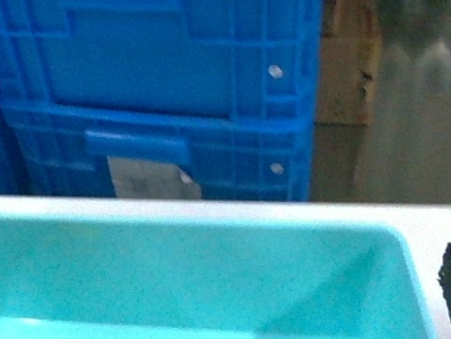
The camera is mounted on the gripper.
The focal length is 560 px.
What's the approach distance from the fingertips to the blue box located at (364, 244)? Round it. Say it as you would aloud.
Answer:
Seventeen centimetres
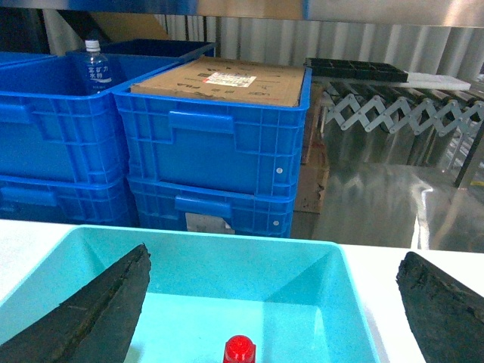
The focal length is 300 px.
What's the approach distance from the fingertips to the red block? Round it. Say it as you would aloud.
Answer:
Ten centimetres
